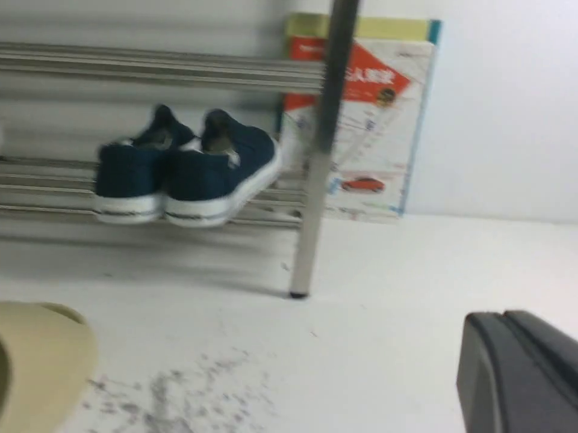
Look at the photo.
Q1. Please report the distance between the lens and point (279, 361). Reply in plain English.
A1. From the viewpoint of this photo, point (279, 361) is 460 millimeters away.

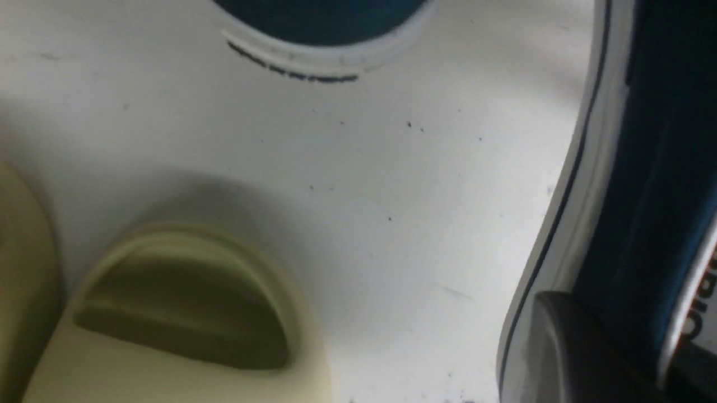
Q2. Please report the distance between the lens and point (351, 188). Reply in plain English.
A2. From the viewpoint of this photo, point (351, 188) is 220 millimeters away.

